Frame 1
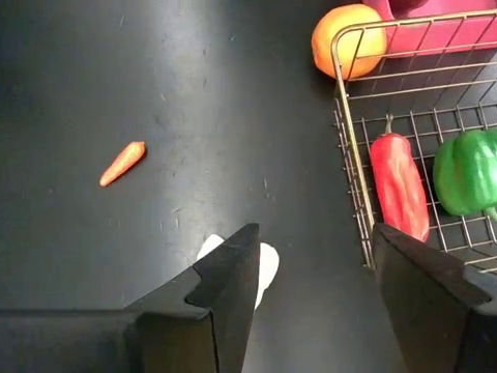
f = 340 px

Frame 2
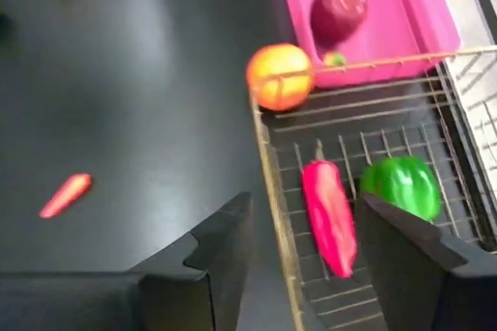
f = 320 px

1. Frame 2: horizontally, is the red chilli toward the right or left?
right
